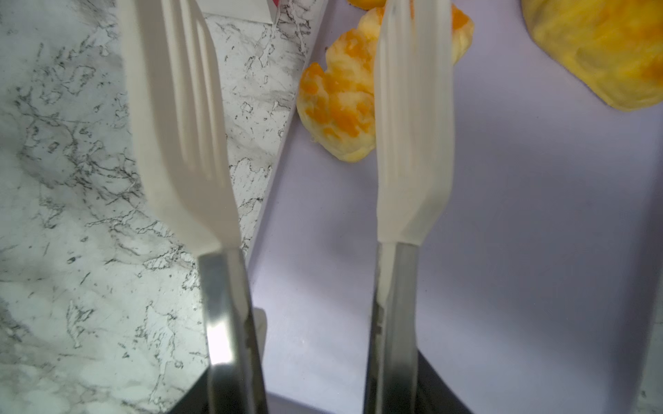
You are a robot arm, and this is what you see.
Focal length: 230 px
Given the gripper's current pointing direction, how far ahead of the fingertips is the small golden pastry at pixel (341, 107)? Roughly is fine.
The remaining forward travel before the fingers are even with the small golden pastry at pixel (341, 107) is 0.07 m.
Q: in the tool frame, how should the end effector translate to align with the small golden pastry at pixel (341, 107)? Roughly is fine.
To face the small golden pastry at pixel (341, 107) head-on, the hand should translate 0.01 m right and 0.07 m up.
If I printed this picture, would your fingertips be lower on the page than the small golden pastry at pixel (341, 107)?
Yes.
